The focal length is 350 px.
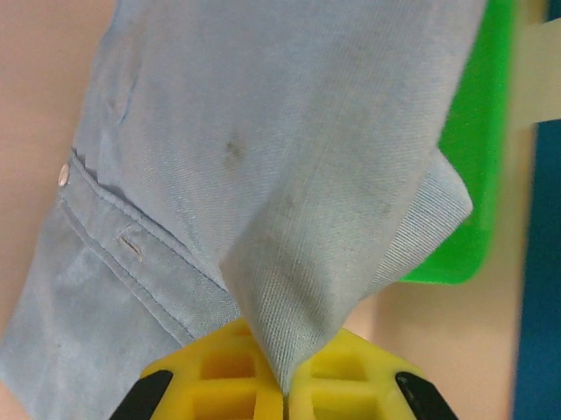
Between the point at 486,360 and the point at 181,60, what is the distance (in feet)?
1.371

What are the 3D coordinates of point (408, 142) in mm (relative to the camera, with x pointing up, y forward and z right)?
(13, 66, 25)

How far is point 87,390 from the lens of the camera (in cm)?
19.9

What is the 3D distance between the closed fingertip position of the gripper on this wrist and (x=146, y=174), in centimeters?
10.2

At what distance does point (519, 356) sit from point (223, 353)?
1.303ft

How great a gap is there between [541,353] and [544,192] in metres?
0.163

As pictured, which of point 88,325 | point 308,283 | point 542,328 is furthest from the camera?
point 542,328

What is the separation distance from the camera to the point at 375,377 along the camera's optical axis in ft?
0.203

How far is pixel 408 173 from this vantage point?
6.7 cm

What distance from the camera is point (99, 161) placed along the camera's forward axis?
0.631ft

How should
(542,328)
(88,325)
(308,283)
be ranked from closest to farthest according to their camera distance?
(308,283), (88,325), (542,328)

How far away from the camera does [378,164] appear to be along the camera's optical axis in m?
0.067

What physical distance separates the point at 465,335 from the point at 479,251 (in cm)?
10.4

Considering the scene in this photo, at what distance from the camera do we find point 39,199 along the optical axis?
0.719 ft

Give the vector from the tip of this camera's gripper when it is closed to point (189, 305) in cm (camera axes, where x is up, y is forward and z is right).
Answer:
(-1.0, 6.3, -4.2)

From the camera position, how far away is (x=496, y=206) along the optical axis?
0.376 m

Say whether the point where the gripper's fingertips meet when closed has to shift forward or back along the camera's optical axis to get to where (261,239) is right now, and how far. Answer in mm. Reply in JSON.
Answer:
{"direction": "back", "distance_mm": 22}

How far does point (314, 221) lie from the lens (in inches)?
2.64

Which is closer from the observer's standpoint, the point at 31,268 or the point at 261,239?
the point at 261,239

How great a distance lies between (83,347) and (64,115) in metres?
0.149

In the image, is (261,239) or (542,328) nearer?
(261,239)

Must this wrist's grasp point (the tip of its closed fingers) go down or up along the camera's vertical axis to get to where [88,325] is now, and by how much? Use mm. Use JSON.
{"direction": "down", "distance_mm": 34}

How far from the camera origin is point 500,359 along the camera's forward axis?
361mm

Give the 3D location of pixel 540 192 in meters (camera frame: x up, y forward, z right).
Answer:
(0.018, 0.358, 0.275)

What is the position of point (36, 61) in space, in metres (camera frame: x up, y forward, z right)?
(0.094, 0.217, -0.154)

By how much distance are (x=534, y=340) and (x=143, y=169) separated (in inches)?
15.64
